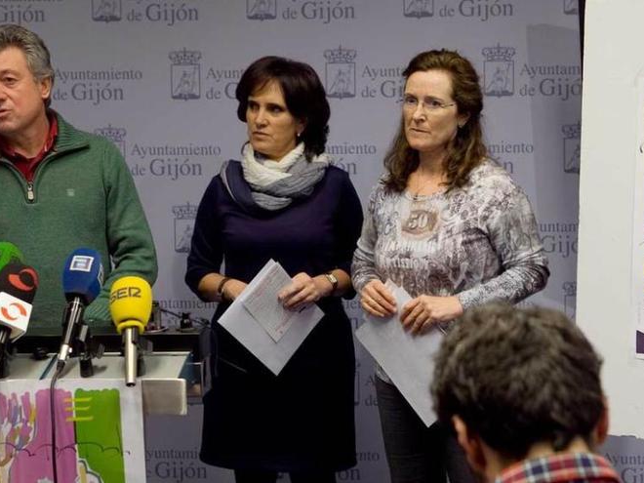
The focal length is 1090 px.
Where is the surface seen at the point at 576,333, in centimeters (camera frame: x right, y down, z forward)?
(34, 12, 147)

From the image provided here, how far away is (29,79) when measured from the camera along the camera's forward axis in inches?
113

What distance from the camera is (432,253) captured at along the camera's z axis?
2.74 meters

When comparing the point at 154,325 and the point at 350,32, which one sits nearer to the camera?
the point at 154,325

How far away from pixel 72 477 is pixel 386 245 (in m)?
1.07

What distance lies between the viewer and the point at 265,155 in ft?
10.3

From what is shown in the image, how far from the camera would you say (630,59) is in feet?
8.81

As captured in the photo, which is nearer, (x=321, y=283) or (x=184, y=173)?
(x=321, y=283)

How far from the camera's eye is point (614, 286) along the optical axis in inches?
108

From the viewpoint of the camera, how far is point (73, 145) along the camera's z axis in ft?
9.65

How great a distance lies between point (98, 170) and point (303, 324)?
704 millimetres

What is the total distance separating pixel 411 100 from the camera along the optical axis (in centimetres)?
286

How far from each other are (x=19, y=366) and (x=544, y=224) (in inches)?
84.5

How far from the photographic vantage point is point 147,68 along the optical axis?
12.5 feet

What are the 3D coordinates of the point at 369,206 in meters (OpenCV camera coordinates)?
(0.13, -0.10, 2.96)

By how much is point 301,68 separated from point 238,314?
0.74m

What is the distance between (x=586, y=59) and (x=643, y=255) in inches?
20.2

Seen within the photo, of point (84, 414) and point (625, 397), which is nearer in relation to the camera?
point (84, 414)

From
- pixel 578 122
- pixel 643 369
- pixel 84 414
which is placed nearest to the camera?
pixel 84 414

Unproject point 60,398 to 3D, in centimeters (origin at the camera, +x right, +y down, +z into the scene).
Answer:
(-50, 30, 208)

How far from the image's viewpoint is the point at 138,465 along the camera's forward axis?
210cm

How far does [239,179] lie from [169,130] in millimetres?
823

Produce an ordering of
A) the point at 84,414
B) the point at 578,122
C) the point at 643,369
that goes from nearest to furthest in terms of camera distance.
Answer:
the point at 84,414 < the point at 643,369 < the point at 578,122
